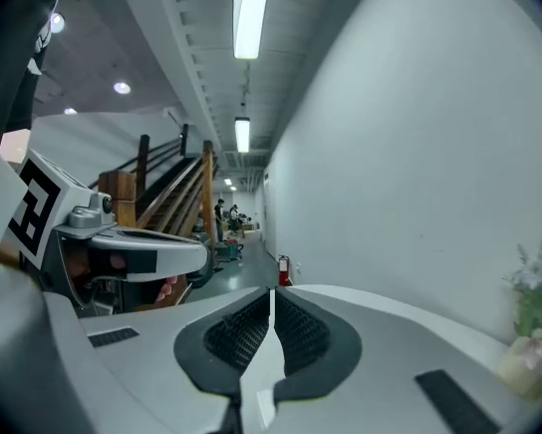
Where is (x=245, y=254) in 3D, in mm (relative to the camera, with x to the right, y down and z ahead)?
(-649, 969, 3783)

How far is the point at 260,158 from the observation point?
415.7 cm

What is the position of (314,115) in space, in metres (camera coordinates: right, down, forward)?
(0.373, -0.886, 1.143)

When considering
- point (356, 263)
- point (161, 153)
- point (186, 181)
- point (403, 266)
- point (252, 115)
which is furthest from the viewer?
point (161, 153)

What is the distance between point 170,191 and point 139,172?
2.279 m

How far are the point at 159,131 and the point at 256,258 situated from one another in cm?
414.1

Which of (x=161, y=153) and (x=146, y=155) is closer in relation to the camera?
(x=146, y=155)

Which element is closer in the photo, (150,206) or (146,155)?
(150,206)

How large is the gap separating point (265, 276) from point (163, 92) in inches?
167.72

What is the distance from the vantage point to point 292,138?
177.8cm

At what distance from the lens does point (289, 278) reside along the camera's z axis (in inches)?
78.97

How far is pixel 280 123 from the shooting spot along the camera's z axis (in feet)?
7.733

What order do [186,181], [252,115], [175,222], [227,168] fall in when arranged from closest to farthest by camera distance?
1. [175,222]
2. [186,181]
3. [252,115]
4. [227,168]

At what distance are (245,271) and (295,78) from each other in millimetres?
3092

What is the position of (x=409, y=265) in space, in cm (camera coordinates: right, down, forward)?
(50.0, 17.8, 41.5)

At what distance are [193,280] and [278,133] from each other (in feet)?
9.189

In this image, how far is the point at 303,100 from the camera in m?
1.343

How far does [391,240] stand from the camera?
1.682 feet

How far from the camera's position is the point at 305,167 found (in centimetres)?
142.0

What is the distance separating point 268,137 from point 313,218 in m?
2.747

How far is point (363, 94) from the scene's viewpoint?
22.28 inches

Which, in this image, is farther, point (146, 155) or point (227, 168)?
point (227, 168)

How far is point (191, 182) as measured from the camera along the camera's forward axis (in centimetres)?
190.5
